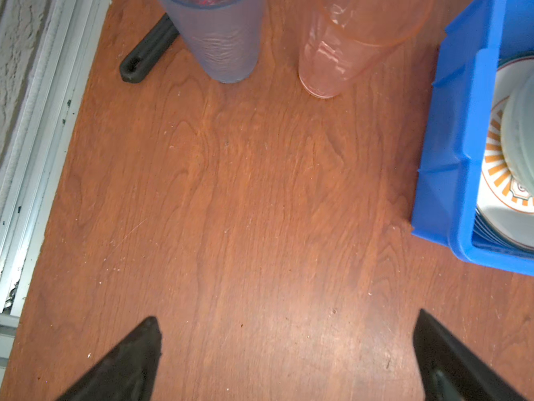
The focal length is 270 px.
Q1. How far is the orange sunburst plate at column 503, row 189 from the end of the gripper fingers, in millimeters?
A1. 302

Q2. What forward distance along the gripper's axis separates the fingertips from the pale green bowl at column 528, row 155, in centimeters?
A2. 15.5

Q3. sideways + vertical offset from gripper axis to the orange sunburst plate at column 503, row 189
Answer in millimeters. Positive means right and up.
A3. [231, -57]

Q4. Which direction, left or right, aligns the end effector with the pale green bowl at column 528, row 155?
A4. right

